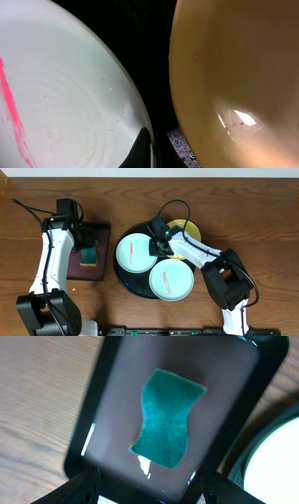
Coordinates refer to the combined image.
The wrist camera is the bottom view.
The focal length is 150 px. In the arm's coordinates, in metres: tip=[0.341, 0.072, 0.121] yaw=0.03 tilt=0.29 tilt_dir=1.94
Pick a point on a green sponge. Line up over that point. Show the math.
Green sponge: pixel (166, 424)
Spot straight below the gripper: (158, 431)
Gap right in the image ~ 0.010 m
Gap up in the image ~ 0.010 m
Image right, in the arm's axes = (cos(yaw), sin(yaw)) = (cos(0.03), sin(0.03)) = (1.000, 0.030)
Image up, in the arm's axes = (-sin(yaw), cos(yaw)) = (-0.030, 1.000)
Move = gap right * image right + gap up * image up = 0.010 * (1.000, 0.030) + 0.010 * (-0.030, 1.000) = (0.010, 0.010) m
New position = tip + move = (0.341, 0.072) + (0.010, 0.010) = (0.351, 0.082) m
Length of the move = sqrt(0.010**2 + 0.010**2) = 0.014 m
Already lined up (within 0.02 m)? 0.014 < 0.02, so yes
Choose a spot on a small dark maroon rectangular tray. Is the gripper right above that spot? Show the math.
Small dark maroon rectangular tray: pixel (116, 406)
Spot straight below the gripper: (158, 431)
Gap right in the image ~ -0.063 m
Gap up in the image ~ 0.030 m
Image right, in the arm's axes = (cos(yaw), sin(yaw)) = (cos(0.03), sin(0.03)) = (1.000, 0.030)
Image up, in the arm's axes = (-sin(yaw), cos(yaw)) = (-0.030, 1.000)
Move = gap right * image right + gap up * image up = -0.063 * (1.000, 0.030) + 0.030 * (-0.030, 1.000) = (-0.064, 0.028) m
New position = tip + move = (0.341, 0.072) + (-0.064, 0.028) = (0.277, 0.100) m
Length of the move = sqrt((-0.064)**2 + 0.028**2) = 0.070 m
Lined up (within 0.02 m)? 0.070 >= 0.02, so no
